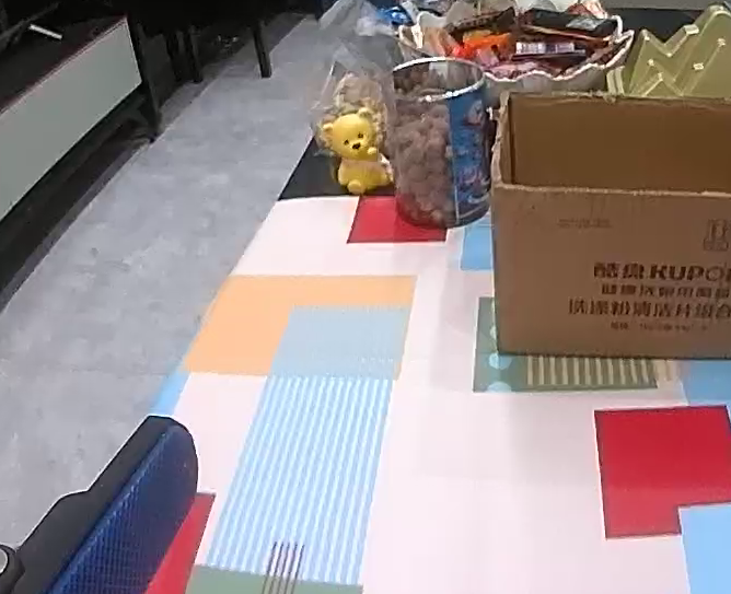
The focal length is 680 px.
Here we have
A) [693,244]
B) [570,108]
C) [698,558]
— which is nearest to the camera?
[698,558]

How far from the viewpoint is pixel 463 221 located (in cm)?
64.3

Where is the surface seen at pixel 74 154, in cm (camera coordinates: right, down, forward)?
(-74.7, -33.8, 157.0)

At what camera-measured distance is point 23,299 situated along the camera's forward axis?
1397 millimetres

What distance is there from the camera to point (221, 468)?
0.458 m

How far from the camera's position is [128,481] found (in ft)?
0.320

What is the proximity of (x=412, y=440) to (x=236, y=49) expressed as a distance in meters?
2.423

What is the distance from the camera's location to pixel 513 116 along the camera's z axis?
521 mm

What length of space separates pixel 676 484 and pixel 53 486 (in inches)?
37.20

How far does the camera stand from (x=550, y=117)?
51.5cm

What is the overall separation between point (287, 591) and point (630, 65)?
0.558 m

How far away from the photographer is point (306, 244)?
661mm

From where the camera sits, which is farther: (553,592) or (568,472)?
(568,472)

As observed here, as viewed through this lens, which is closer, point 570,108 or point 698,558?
point 698,558

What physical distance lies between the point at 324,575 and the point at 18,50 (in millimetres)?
1769

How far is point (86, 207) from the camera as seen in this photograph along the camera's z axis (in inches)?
66.47

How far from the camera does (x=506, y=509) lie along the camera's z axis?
1.310ft

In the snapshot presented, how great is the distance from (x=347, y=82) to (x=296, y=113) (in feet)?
4.209

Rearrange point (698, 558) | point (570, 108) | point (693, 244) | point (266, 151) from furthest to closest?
1. point (266, 151)
2. point (570, 108)
3. point (693, 244)
4. point (698, 558)

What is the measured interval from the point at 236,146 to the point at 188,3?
0.701 metres

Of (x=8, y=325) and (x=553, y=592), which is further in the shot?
(x=8, y=325)

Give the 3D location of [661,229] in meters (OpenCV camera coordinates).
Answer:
(0.187, -0.041, 0.397)

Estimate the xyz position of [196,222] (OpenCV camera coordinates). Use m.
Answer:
(-0.397, -0.166, 1.533)
